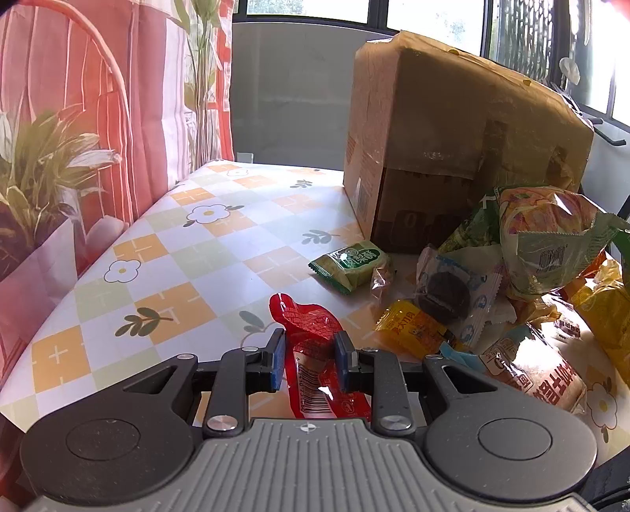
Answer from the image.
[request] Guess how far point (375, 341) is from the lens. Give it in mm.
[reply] 213 mm
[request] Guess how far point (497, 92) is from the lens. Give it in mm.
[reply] 199 mm
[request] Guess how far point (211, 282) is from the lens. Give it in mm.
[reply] 252 mm
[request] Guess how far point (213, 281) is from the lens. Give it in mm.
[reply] 254 mm
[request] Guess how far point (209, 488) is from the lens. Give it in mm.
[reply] 40 mm
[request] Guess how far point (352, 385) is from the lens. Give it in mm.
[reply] 100 mm
